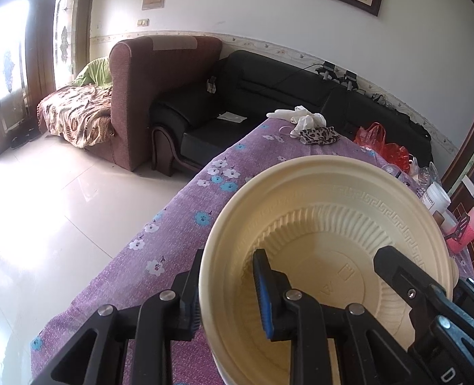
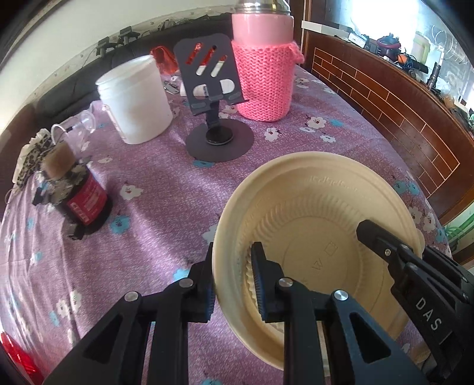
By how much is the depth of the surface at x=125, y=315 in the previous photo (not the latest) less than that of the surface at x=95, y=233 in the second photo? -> 86 mm
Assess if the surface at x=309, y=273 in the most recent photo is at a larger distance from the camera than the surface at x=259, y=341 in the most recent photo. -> yes
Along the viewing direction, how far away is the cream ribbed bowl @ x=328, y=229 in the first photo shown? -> approx. 138 mm
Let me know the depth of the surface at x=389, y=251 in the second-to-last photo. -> approx. 95 mm
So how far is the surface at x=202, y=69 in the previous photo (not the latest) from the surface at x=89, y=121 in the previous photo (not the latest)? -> approx. 932 mm
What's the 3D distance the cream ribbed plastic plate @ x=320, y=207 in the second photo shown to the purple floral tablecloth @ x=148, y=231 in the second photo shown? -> approx. 151 mm
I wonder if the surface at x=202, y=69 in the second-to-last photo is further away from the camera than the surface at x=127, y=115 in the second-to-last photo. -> yes
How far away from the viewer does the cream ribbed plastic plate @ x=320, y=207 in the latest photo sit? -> approx. 140 mm
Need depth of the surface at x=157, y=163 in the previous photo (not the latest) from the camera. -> approx. 1414 mm
